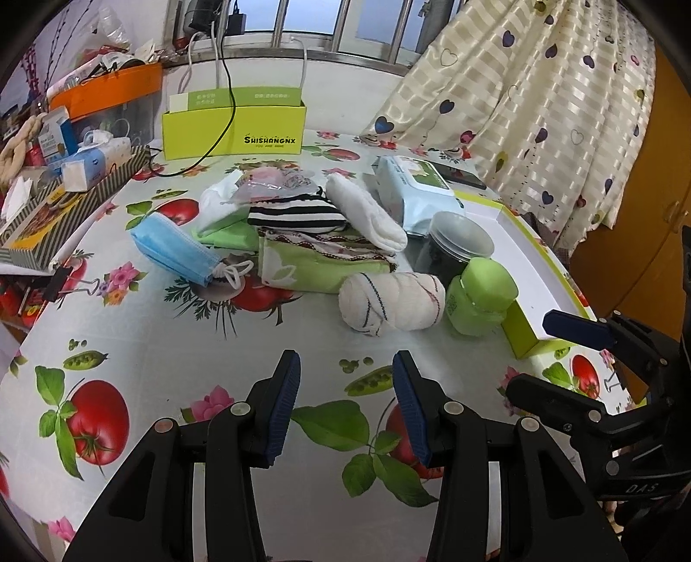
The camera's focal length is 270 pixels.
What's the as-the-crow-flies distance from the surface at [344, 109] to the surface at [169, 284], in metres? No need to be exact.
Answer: 0.58 m
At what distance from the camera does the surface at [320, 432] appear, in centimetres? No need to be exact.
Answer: 15 cm
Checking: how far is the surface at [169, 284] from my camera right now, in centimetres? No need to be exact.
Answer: 20 cm
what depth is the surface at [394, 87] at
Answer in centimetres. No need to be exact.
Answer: 50 cm
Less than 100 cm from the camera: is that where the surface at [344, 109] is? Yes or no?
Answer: Yes
